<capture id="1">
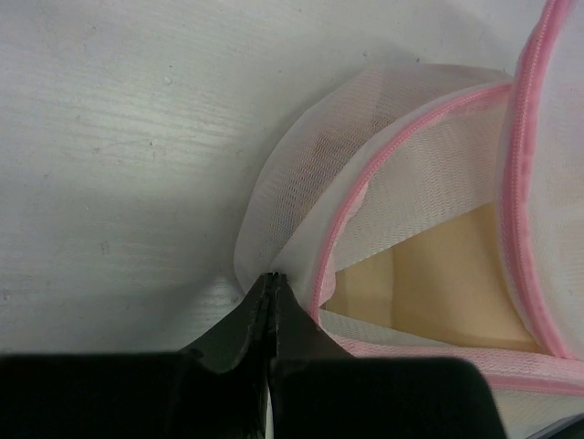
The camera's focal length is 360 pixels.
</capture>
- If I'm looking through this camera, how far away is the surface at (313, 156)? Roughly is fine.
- Approximately 6 inches.
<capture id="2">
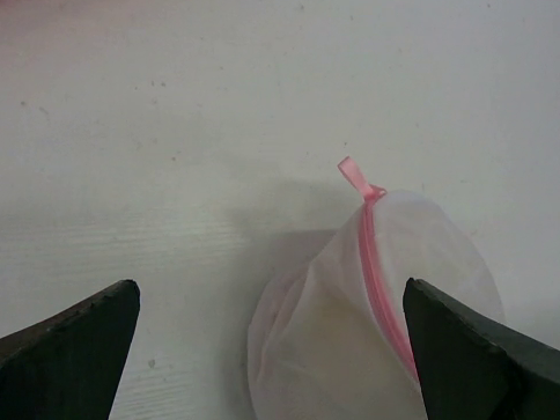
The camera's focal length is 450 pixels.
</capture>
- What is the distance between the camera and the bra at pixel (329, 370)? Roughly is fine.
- Approximately 10 inches.
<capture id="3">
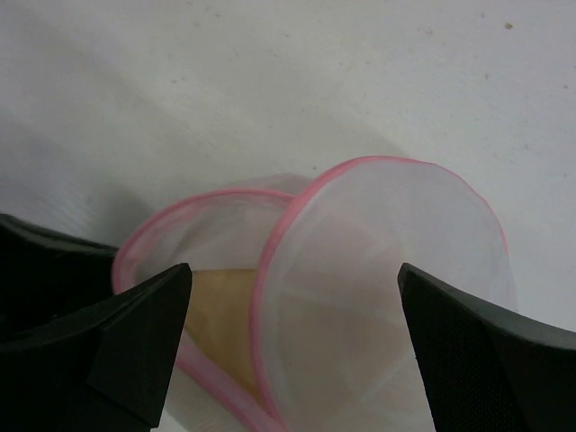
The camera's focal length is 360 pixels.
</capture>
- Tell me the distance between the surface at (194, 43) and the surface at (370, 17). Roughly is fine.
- Approximately 5 inches.
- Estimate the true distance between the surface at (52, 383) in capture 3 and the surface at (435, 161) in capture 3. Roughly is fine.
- Approximately 11 inches.
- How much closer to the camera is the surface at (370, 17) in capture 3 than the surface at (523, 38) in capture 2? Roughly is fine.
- 13 inches.
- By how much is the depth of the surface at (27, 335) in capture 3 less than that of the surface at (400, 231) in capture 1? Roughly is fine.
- 2 inches.
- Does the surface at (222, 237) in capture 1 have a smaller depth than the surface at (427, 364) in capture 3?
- No.
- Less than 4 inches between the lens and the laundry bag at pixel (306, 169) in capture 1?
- No.
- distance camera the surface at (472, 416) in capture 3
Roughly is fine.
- Approximately 3 inches.
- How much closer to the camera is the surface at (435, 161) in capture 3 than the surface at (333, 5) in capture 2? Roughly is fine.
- 6 inches.
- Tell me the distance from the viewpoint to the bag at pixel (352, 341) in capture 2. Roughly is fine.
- Approximately 10 inches.
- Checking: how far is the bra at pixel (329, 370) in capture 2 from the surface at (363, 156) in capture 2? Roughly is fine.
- Approximately 9 inches.
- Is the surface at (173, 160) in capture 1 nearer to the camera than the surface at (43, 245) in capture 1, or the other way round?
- The surface at (43, 245) in capture 1.
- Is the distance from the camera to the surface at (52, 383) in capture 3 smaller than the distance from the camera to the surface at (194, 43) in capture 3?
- Yes.
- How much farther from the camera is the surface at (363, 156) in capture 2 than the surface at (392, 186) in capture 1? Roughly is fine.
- 12 inches.
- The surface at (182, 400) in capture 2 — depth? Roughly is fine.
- Approximately 12 inches.
